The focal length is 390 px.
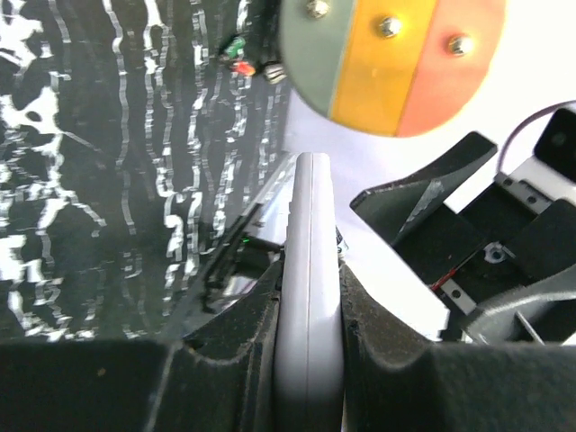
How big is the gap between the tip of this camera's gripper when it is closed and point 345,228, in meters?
0.711

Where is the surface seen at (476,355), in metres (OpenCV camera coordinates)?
(0.017, 0.013, 0.033)

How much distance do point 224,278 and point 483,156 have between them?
14.59 inches

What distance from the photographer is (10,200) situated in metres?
0.183

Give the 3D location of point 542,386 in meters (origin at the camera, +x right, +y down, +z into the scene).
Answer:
(0.021, 0.014, 0.030)

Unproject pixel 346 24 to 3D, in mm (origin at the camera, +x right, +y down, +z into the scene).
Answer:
(62, -201, 405)

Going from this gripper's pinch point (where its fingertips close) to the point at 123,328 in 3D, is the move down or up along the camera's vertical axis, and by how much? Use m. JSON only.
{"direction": "down", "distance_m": 0.072}

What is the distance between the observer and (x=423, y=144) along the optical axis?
701mm

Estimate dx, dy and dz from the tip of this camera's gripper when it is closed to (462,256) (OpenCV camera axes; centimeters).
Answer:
(10.5, 0.8, 9.7)

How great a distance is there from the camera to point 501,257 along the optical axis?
9.46 inches

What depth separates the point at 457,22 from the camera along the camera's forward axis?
14.96 inches

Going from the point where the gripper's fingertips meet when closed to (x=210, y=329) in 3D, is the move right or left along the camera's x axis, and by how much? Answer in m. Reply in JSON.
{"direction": "left", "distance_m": 0.026}

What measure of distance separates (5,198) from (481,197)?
0.912ft

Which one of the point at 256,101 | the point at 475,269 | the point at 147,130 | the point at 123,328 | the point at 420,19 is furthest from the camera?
the point at 256,101

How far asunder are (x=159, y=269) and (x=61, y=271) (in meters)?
0.126

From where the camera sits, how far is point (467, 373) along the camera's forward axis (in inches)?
1.36

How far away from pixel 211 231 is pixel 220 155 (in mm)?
95

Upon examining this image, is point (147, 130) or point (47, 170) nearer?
point (47, 170)

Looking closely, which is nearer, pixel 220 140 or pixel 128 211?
pixel 128 211

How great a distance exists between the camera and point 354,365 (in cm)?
8.0

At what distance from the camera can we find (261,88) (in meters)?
0.493

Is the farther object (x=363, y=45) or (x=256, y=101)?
(x=256, y=101)

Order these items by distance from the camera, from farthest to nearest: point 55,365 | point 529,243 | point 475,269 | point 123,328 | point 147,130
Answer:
point 123,328 → point 147,130 → point 475,269 → point 529,243 → point 55,365

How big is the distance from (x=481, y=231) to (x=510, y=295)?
0.297 ft

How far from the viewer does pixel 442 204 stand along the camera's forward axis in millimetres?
265

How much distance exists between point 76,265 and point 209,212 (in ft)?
0.669

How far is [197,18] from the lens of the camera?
29.6cm
